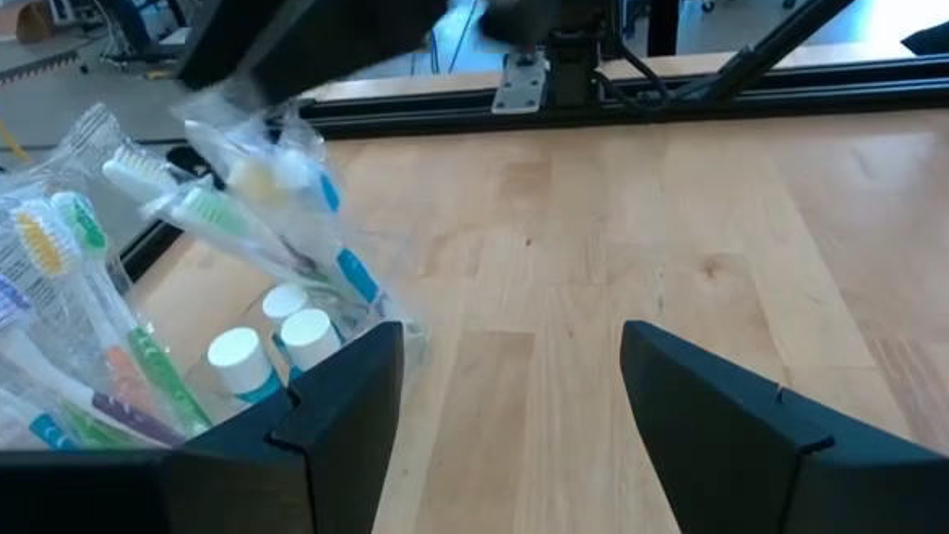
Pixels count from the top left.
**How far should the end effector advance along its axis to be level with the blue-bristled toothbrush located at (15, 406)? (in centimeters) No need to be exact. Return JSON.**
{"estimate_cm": 6}

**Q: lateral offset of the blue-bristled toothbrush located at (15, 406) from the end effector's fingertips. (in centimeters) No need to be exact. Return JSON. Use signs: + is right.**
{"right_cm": -17}

